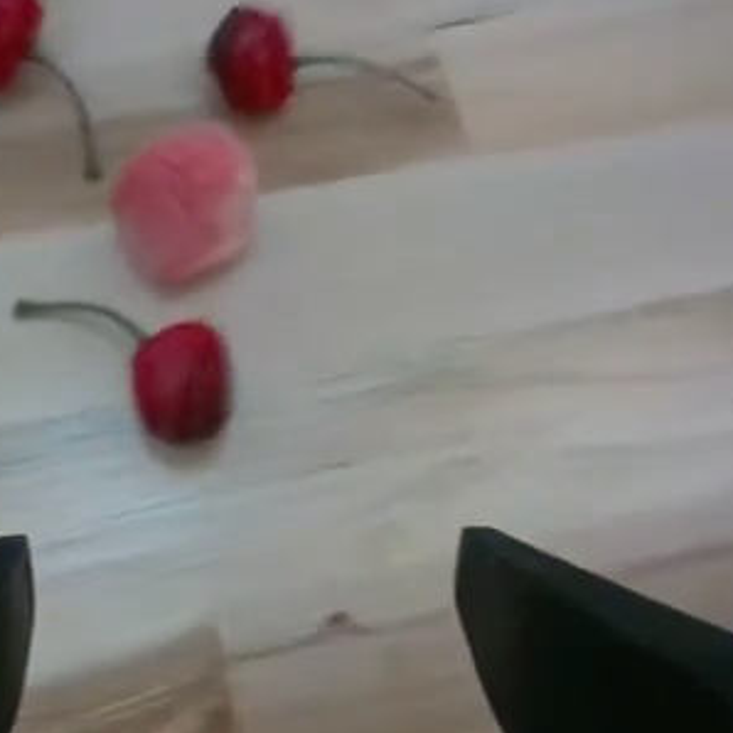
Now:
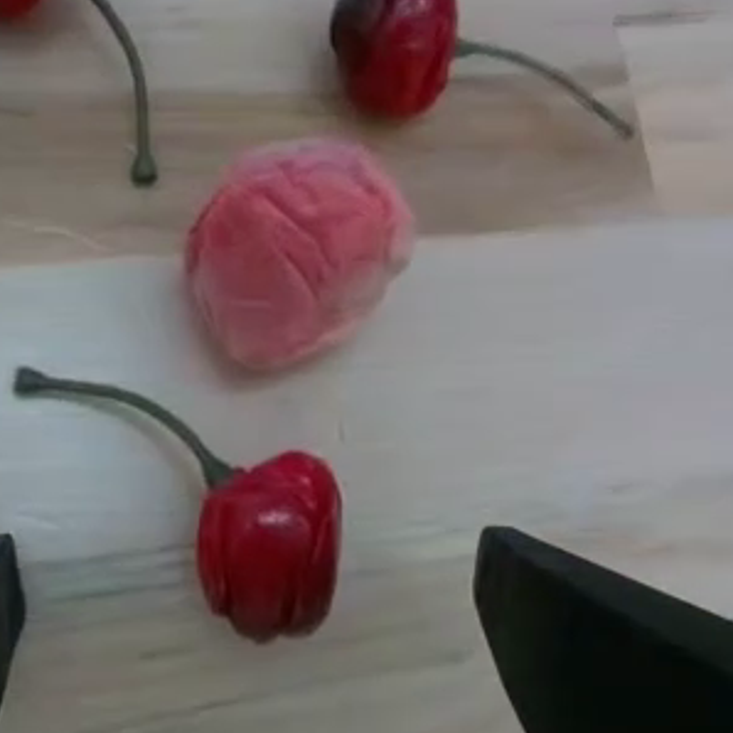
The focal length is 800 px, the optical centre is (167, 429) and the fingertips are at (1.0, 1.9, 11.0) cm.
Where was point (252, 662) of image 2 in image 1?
[185, 475]
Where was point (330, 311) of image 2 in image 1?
[209, 231]
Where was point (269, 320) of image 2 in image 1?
[172, 249]
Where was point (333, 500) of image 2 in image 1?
[215, 346]
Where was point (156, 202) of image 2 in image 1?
[103, 189]
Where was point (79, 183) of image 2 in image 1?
[52, 184]
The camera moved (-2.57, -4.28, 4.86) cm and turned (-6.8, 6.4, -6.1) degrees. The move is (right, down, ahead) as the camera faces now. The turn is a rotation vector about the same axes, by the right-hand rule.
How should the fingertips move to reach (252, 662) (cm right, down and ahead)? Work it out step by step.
In image 1: (185, 475)
Lens distortion: small
With the camera's turn undone = (185, 475) rotated by (6.8, -6.4, 6.1) degrees = (96, 377)
Parallax in y = 377 - 662 = -285 px
Pixels from centre = 377 - 429 = -52 px
Depth = (focal length * move down - pixels from centre * move ahead) / parallax = (800 * (-4.28) - (-52) * 4.86) / (-285) = (-3424 - (-252.72)) / (-285) = -3171.28 / (-285) = 11.1 cm
Right of the camera = (x - centre x) * depth / focal length = (252 - 167) * 11.1 / 800 = 1.2 cm
Down from the camera = (y - centre y) * depth / focal length = (662 - 429) * 11.1 / 800 = 3.2 cm
Offset = (right, down, depth) - fingertips = (1.2, 3.2, 11.1) - (1.0, 1.9, 11.0) = (0.2, 1.3, 0.1) cm
Between the fingers? maybe
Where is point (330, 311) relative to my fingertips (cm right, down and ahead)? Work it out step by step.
In image 1: (209, 231)
Lens distortion: small
With the camera's turn undone = (209, 231) rotated by (6.8, -6.4, 6.1) degrees = (146, 128)
Parallax in x = 146 - 330 = -184 px
Pixels from centre = 146 - 167 = -21 px
Depth = (focal length * move right - pixels from centre * move ahead) / parallax = (800 * (-2.57) - (-21) * 4.86) / (-184) = (-2056 - (-102.06)) / (-184) = -1953.94 / (-184) = 10.6 cm
Right of the camera = (x - centre x) * depth / focal length = (330 - 167) * 10.6 / 800 = 2.2 cm
Down from the camera = (y - centre y) * depth / focal length = (311 - 429) * 10.6 / 800 = -1.6 cm
Offset = (right, down, depth) - fingertips = (2.2, -1.6, 10.6) - (1.0, 1.9, 11.0) = (1.2, -3.5, -0.4) cm
Between the fingers? no
